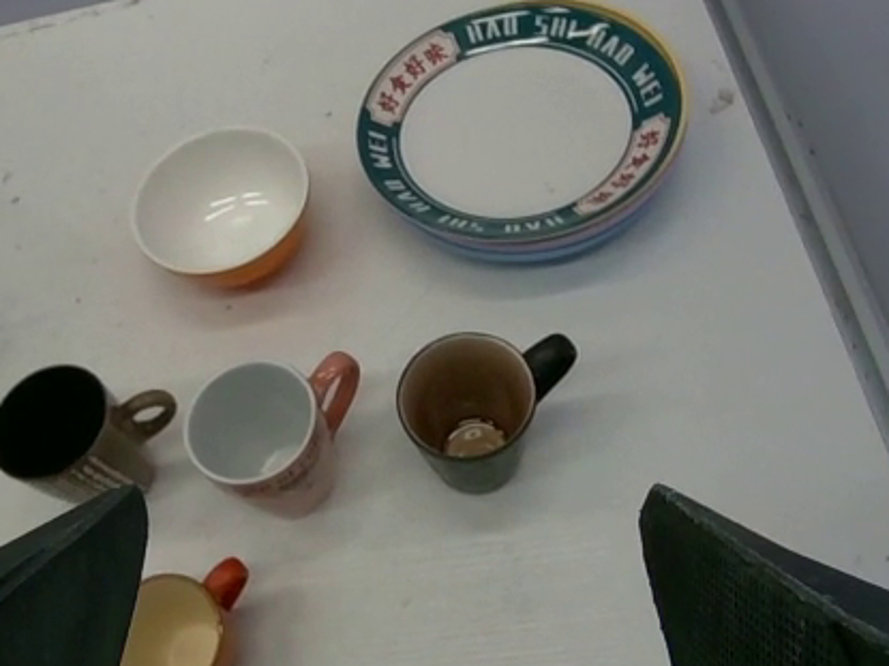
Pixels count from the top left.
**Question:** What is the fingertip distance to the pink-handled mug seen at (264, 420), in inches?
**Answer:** 12.5 inches.

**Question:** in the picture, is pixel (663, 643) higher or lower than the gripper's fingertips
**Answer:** Lower.

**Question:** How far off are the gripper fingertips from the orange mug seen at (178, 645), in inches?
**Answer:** 13.0 inches.

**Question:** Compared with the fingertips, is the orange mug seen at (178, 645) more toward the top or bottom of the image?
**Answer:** Bottom.

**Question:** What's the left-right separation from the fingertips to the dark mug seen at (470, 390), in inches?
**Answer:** Right: 1.6 inches.

